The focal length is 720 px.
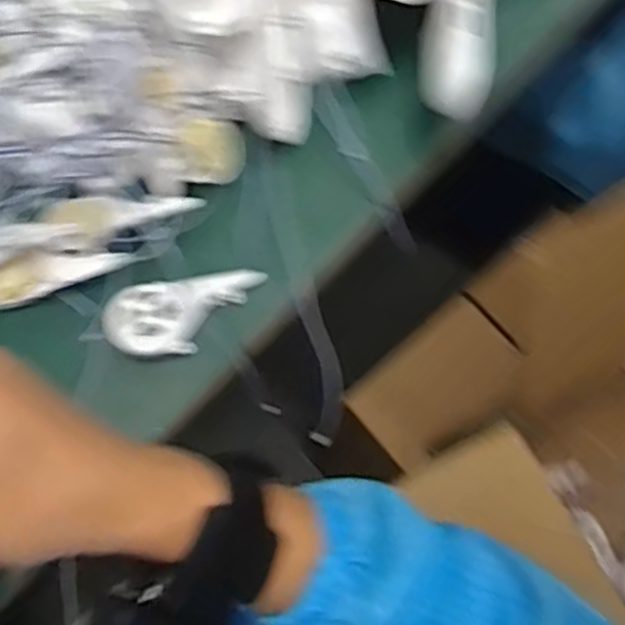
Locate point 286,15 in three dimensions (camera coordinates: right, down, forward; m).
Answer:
(-0.020, -0.209, 0.487)

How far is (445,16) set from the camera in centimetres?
47.9

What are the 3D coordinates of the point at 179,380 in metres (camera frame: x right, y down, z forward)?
(-0.083, 0.039, 0.436)

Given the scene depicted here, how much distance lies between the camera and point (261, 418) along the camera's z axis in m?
0.524

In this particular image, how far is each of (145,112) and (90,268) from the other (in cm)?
11.2

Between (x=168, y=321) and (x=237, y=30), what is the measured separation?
194 millimetres

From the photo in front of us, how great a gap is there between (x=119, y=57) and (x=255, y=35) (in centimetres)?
9.1

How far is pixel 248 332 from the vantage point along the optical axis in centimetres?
45.3

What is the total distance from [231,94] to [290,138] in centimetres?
5.1

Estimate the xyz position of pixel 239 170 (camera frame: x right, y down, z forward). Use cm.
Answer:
(-5.1, -9.8, 47.9)

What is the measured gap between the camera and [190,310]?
1.446 feet

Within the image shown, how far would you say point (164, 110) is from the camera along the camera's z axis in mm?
461

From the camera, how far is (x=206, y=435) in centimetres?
51.5

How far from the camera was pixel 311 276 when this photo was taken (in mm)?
479

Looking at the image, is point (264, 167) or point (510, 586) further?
point (264, 167)

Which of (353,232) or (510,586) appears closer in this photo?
(510,586)

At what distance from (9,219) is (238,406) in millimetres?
206

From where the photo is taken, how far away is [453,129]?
0.524m

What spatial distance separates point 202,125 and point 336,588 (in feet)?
0.970

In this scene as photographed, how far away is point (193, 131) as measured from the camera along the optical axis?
18.28 inches
